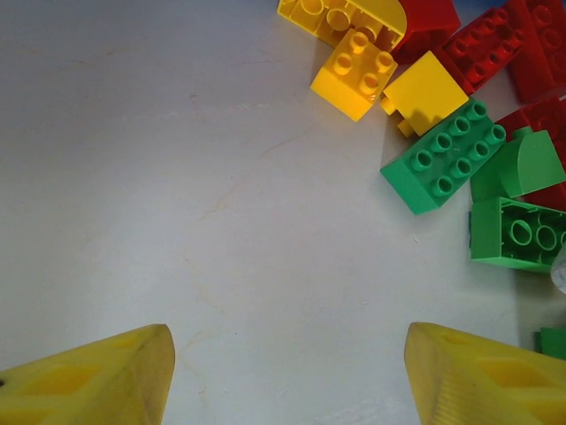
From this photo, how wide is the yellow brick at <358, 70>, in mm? 30 mm.
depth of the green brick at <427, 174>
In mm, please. 169 mm.
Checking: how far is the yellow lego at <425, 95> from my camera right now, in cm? 17.4 cm.
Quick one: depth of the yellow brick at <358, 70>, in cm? 17.1 cm.
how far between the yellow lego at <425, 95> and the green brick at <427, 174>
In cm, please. 4.1 cm.
